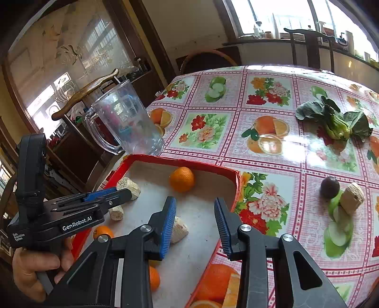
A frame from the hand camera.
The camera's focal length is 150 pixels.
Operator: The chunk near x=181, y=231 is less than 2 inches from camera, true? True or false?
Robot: false
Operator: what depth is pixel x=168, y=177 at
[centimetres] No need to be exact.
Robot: roughly 22 centimetres
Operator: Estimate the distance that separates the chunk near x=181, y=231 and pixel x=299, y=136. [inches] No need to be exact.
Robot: roughly 9 inches
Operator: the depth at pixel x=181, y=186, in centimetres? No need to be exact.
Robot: roughly 18 centimetres
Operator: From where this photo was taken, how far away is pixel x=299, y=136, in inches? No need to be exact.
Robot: roughly 7 inches
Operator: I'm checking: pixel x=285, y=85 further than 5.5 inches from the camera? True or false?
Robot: true
